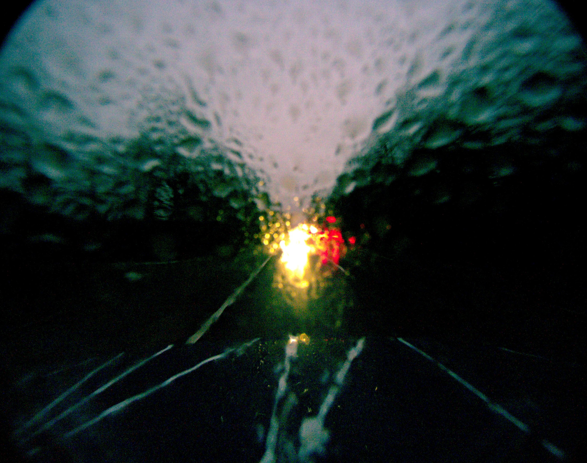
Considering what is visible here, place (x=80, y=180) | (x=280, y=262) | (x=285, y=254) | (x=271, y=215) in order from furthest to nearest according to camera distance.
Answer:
1. (x=271, y=215)
2. (x=80, y=180)
3. (x=285, y=254)
4. (x=280, y=262)

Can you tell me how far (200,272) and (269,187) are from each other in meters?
47.6

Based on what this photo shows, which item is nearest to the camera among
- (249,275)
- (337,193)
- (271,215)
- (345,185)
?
(249,275)

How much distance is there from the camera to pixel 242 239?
3321cm

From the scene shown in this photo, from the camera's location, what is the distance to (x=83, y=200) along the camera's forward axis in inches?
1068

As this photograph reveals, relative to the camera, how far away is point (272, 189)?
55.4 metres

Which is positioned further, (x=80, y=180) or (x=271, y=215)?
(x=271, y=215)

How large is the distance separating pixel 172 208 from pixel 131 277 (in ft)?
43.8

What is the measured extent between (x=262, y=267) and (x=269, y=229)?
6697cm

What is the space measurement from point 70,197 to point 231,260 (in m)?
27.3

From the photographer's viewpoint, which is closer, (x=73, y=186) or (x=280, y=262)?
(x=280, y=262)

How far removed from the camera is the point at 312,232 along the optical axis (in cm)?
4954

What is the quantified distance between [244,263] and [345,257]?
19.7ft

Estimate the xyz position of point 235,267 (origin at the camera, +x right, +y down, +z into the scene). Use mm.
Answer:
(-3010, 1726, 10438)

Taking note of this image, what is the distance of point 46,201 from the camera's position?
30228 millimetres

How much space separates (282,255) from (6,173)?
489 inches

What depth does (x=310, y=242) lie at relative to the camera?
49.4 meters

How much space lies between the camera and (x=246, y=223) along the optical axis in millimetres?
44097

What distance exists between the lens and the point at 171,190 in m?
20.2

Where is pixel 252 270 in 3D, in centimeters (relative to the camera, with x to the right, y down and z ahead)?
(-192, 164, 933)

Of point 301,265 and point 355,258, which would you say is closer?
point 301,265

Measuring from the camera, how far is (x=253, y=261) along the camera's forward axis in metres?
12.4

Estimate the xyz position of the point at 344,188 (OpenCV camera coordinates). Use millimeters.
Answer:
(13284, -12070, 54900)
